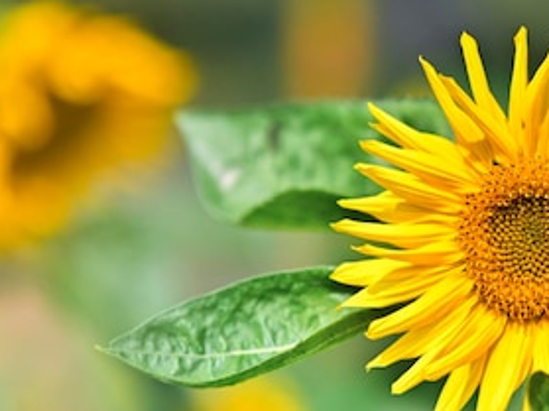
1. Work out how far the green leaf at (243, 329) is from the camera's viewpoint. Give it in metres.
Looks like 0.847 metres.
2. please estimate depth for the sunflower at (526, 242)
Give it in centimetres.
86.2 centimetres from the camera.
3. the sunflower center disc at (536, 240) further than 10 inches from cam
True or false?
true
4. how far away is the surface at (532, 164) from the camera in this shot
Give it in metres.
The depth is 0.867 metres.
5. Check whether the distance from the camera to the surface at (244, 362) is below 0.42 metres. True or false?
false
